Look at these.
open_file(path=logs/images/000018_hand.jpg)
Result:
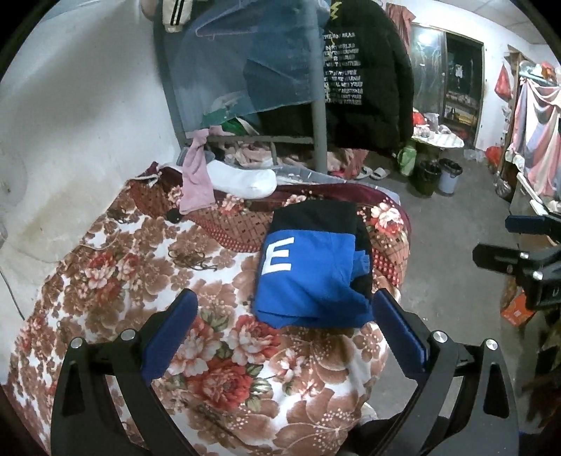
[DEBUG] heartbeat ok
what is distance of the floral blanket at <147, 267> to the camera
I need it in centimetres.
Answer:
65 cm
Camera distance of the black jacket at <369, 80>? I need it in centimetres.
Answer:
55 cm
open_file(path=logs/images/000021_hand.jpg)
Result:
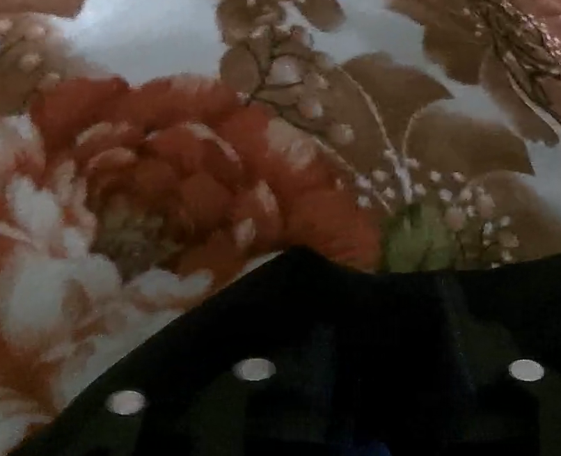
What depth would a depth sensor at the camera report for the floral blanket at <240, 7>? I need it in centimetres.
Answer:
18 cm
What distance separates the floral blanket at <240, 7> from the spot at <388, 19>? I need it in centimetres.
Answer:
8 cm
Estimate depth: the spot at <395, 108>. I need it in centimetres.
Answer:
18 cm
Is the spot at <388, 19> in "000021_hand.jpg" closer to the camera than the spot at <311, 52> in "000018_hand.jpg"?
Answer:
yes
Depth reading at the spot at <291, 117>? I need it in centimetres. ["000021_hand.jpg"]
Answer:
16 cm
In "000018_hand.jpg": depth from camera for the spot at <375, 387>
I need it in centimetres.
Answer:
73 cm
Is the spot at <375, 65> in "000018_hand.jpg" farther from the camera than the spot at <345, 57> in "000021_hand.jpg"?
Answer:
yes
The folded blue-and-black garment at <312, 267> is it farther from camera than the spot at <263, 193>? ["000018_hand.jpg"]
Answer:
no
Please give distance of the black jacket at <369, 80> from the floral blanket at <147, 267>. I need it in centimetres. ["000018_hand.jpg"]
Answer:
100 cm
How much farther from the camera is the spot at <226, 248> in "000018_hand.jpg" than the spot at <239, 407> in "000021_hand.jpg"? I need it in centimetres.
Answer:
62 cm
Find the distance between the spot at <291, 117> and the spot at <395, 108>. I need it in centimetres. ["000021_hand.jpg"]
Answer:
5 cm
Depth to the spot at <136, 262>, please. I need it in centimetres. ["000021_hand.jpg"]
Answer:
12 cm
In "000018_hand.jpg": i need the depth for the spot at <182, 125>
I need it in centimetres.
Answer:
105 cm
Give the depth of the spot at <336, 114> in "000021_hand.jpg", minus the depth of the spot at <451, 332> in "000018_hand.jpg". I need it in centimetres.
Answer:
-66 cm
